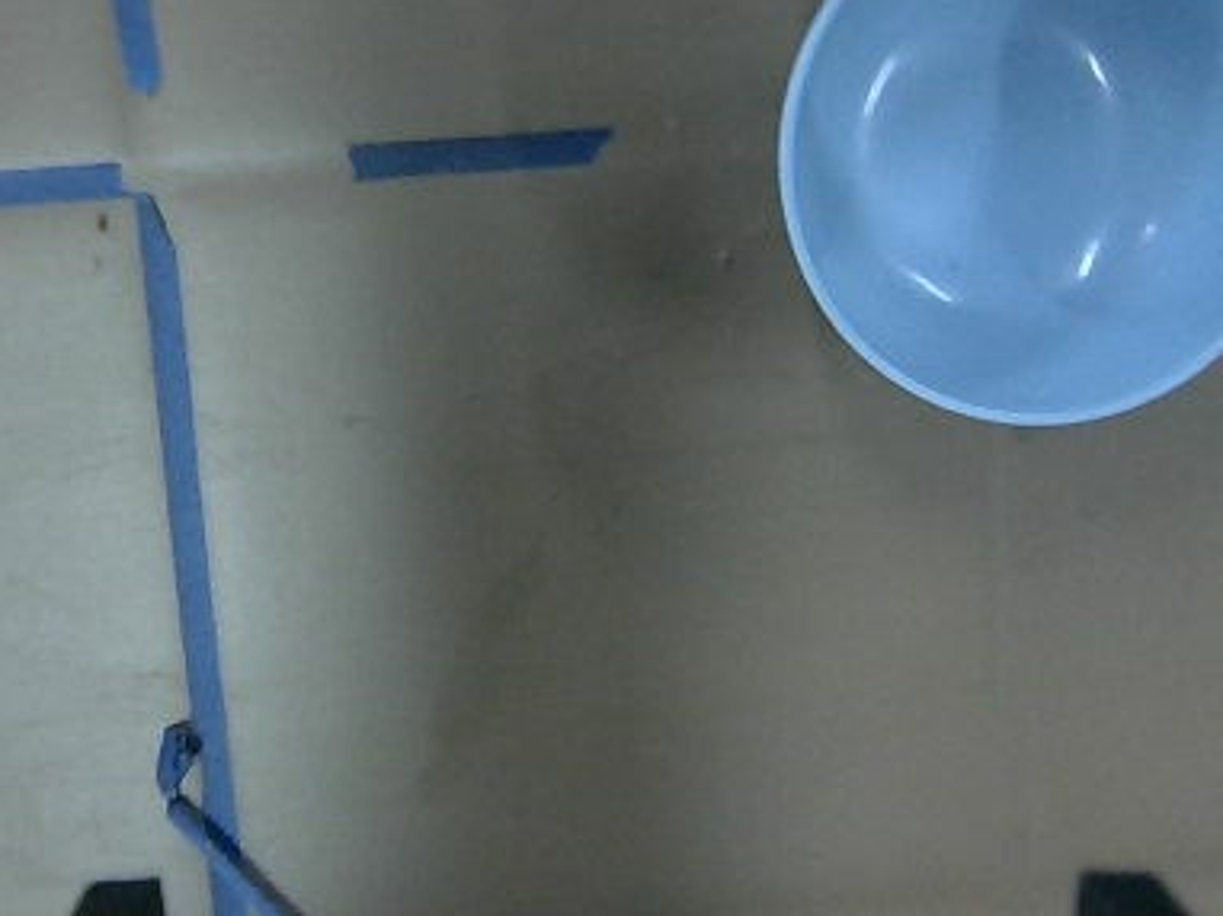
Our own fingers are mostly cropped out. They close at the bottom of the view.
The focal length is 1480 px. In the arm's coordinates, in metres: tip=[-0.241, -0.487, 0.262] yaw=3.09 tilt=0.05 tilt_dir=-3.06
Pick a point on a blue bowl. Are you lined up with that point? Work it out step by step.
Blue bowl: pixel (1048, 145)
Spot straight below the gripper: (520, 460)
Gap right in the picture ~ 0.147 m
Gap up in the picture ~ 0.086 m
Picture right, in the arm's axes = (cos(yaw), sin(yaw)) = (cos(3.09), sin(3.09)) = (-0.999, 0.052)
Picture up, in the arm's axes = (-sin(yaw), cos(yaw)) = (-0.052, -0.999)
Move = gap right * picture right + gap up * picture up = 0.147 * (-0.999, 0.052) + 0.086 * (-0.052, -0.999) = (-0.151, -0.078) m
Target = tip + move = (-0.241, -0.487) + (-0.151, -0.078) = (-0.392, -0.565) m
Length of the move = sqrt((-0.151)**2 + (-0.078)**2) = 0.170 m
Lined up (within 0.02 m)? 0.170 >= 0.02, so no
